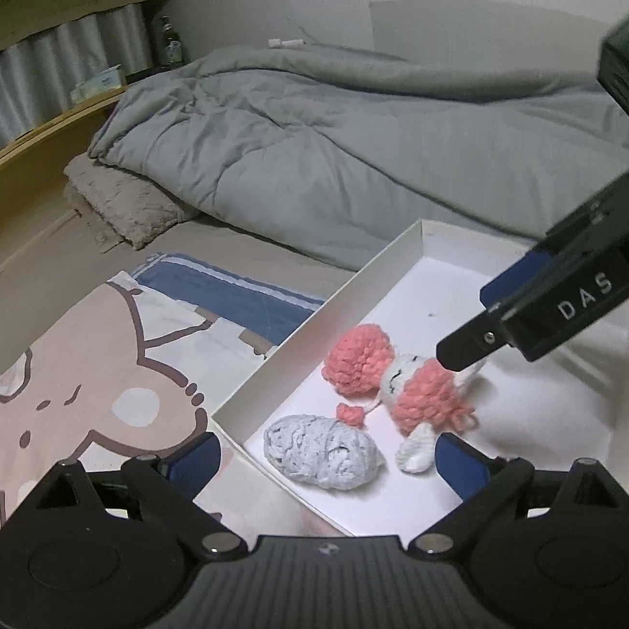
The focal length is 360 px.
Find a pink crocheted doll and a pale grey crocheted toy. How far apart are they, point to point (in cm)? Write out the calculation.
Pink crocheted doll: pixel (415, 389), depth ≈ 23.4 cm
Pale grey crocheted toy: pixel (324, 453), depth ≈ 22.6 cm
Offset in the image plane ≈ 7.2 cm
Depth offset = 23.4 - 22.6 = 0.8 cm
Total distance = √(offset in the image plane² + depth offset²) = √(7.2² + 0.8²) = 7.2 cm
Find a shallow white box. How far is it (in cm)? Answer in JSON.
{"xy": [558, 409], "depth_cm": 25.3}
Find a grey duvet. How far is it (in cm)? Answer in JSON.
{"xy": [321, 151], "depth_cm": 46.9}
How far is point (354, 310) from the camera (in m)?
0.34
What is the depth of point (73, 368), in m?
0.37
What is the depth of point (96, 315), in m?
0.42
